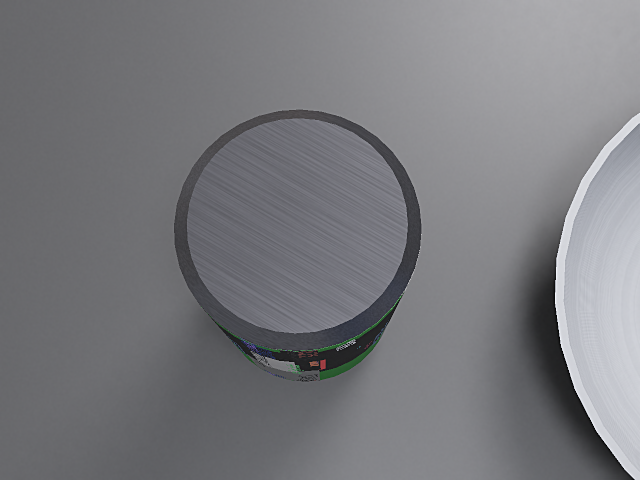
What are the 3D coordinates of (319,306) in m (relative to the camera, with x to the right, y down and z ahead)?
(0.000, 0.017, 0.237)

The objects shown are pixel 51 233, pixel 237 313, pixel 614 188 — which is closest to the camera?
pixel 237 313

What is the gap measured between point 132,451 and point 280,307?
14.1 centimetres

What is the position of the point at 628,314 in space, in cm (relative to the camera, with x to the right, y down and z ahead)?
(11.8, 2.8, 35.3)

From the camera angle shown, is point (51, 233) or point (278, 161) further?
point (51, 233)

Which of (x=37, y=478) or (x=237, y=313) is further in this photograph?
(x=37, y=478)

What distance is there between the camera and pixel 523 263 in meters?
0.364

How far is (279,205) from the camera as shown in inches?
9.58

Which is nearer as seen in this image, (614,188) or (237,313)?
(237,313)

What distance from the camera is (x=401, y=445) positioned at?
1.144ft

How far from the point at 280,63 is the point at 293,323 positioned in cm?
17.4

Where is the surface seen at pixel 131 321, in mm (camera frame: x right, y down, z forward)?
(-73, 32, 360)

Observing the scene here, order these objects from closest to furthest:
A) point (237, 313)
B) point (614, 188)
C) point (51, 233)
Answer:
point (237, 313), point (614, 188), point (51, 233)

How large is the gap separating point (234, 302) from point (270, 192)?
31 mm

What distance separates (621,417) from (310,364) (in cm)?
12.3

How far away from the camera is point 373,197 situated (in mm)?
244

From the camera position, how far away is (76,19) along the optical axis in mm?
388

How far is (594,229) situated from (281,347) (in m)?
0.155

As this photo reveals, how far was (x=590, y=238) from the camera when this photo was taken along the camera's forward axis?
34.1 cm

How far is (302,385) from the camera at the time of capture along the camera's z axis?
13.93 inches

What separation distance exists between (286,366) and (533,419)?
114 millimetres

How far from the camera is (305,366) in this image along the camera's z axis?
0.286m

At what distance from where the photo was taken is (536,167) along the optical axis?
14.66 inches
